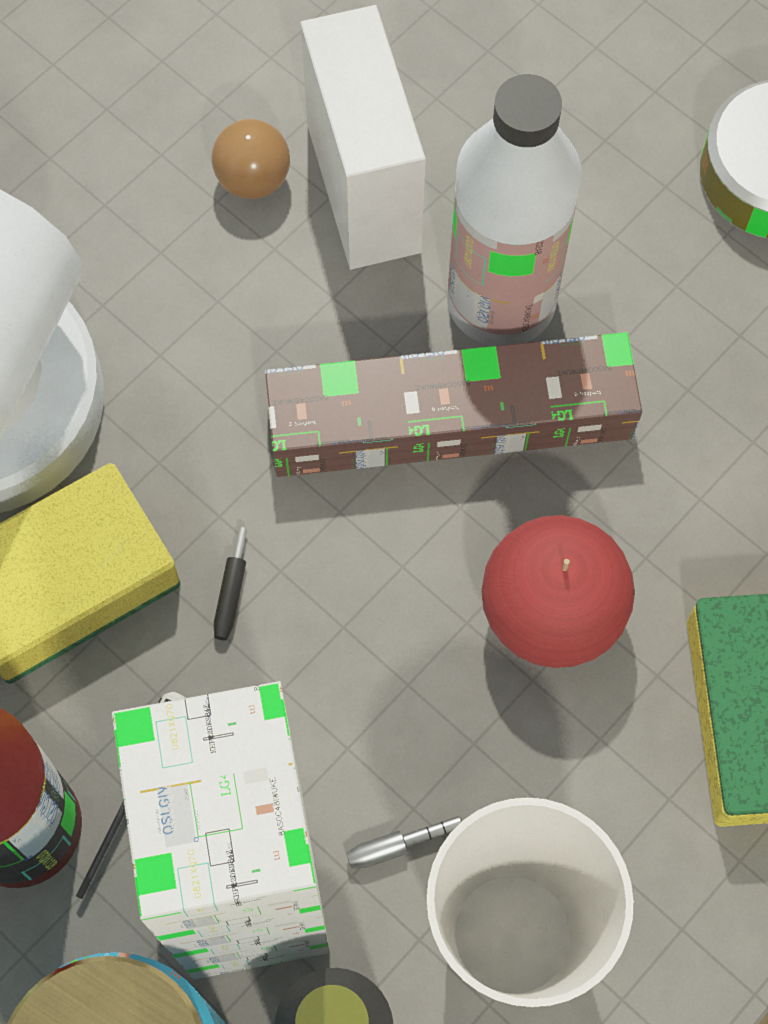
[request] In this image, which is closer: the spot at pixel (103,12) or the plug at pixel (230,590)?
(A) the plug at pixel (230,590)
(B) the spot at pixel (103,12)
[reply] (A) the plug at pixel (230,590)
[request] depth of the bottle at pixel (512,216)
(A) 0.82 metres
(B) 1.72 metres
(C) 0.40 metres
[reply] (A) 0.82 metres
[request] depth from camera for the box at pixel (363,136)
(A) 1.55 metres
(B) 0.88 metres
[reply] (B) 0.88 metres
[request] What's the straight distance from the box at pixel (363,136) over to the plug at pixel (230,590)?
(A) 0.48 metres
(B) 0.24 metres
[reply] (B) 0.24 metres
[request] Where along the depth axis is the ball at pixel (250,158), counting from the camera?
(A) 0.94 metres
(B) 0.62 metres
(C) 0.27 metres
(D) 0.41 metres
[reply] (A) 0.94 metres
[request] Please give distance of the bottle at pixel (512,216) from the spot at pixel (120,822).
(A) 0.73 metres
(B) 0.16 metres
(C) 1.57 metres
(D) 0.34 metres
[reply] (D) 0.34 metres
